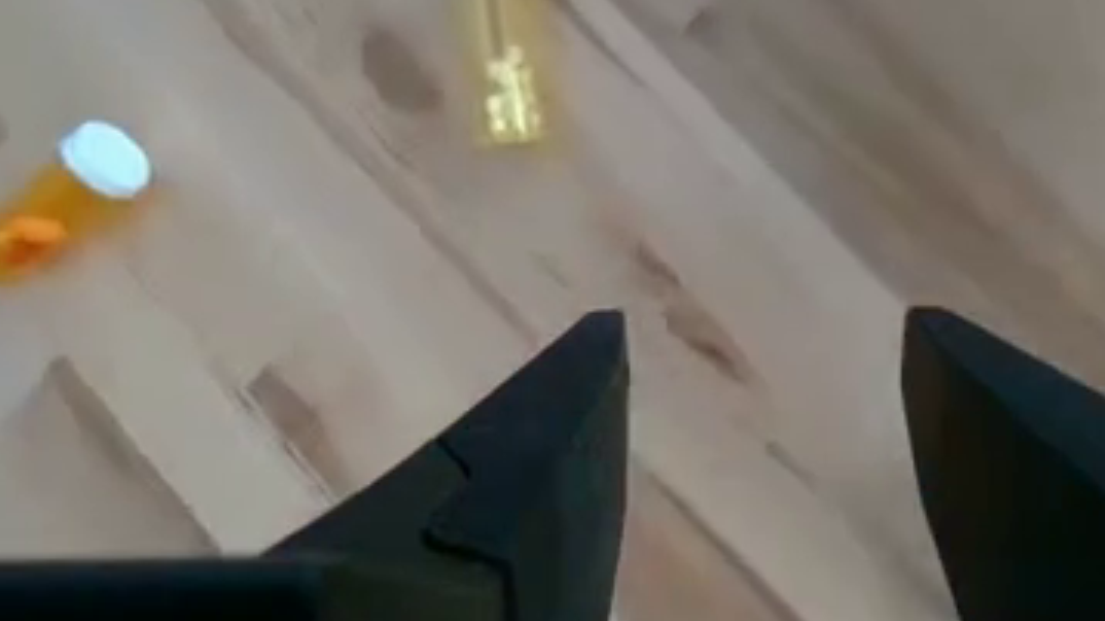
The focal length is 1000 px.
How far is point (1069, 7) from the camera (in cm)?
28.7
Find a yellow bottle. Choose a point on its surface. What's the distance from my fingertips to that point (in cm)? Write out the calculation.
Where the fingertips would meet: at (784, 347), depth ≈ 10.9 cm
Yellow bottle: at (94, 177), depth ≈ 31.6 cm
Forward = object depth − fingertip depth = 31.6 − 10.9 = 20.7 cm
Right of the fingertips ≈ -20.0 cm
Down from the fingertips ≈ -1.9 cm
Distance = √(forward² + right² + down²) = √(20.7² + (-20.0)² + (-1.9)²) = 28.8 cm
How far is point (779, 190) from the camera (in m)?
0.30
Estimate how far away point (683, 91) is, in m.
0.31
